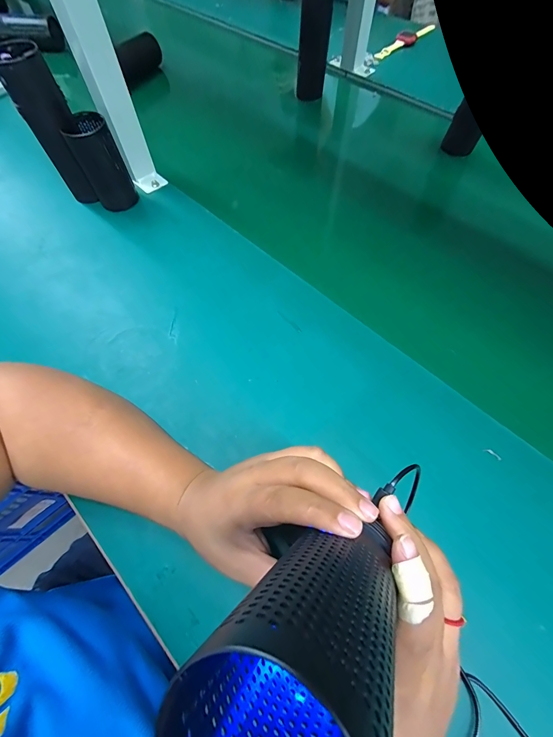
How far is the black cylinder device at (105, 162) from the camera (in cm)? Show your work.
Endpoints: (76, 113), (125, 211)
Real span ~ 15.0 cm
Span in the image = sqrt((125 - 76)**2 + (211 - 113)**2) = 110 px
Focal length ~ 310 px
Depth = focal length * real span / span in the image = 310 * 15.0 / 110 = 42.3 cm
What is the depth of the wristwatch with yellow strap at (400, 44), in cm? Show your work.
Endpoints: (373, 55), (434, 25)
Real span ~ 16.0 cm
Span in the image = sqrt((434 - 373)**2 + (55 - 25)**2) = 68 px
Depth = focal length * real span / span in the image = 310 * 16.0 / 68 = 72.9 cm
